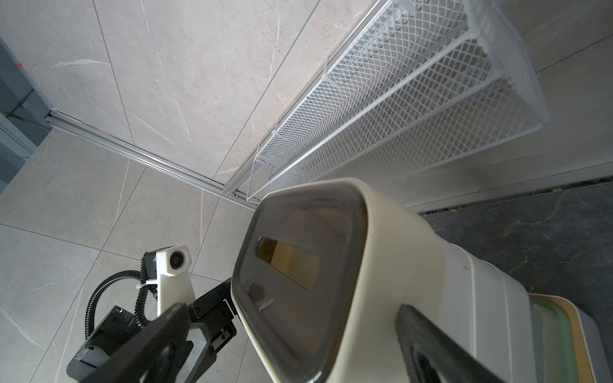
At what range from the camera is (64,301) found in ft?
1.790

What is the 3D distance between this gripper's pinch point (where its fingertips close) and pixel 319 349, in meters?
0.018

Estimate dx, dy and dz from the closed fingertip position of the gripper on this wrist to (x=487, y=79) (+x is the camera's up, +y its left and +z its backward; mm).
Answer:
(124, -134, -55)

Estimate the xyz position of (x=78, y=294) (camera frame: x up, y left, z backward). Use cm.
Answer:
(-25.1, 56.8, -56.1)

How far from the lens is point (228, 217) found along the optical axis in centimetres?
80.0

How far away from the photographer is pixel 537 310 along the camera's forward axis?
243mm

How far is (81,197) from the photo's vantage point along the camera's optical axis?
60.8cm

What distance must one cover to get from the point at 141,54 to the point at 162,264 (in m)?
0.330

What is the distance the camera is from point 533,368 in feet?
0.653

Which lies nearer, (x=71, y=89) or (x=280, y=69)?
(x=280, y=69)

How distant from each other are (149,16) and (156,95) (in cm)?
17.0

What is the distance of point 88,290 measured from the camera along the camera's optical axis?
57.2 centimetres

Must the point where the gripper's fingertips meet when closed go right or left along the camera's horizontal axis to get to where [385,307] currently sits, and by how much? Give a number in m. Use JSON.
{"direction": "right", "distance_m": 0.039}

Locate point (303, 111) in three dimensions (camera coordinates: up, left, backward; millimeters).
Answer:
(121, -13, -346)

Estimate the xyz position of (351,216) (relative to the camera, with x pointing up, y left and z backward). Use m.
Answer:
(-0.012, -0.029, -0.113)

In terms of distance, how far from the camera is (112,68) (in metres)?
0.403

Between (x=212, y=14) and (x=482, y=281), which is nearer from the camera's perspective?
(x=482, y=281)

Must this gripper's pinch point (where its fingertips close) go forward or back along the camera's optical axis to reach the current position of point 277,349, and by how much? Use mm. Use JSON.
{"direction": "forward", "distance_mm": 28}

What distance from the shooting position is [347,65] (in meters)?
0.264

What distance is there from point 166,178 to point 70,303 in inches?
15.11

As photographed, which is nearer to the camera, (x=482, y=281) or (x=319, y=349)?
(x=319, y=349)

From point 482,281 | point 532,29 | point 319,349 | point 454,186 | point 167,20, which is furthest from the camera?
point 454,186

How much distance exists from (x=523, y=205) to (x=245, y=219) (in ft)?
2.480

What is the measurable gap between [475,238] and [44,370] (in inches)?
39.70

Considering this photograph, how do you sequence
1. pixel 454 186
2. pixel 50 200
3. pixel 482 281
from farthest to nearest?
pixel 50 200
pixel 454 186
pixel 482 281

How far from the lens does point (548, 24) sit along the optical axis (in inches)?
8.61

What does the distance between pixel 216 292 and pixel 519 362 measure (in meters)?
0.315
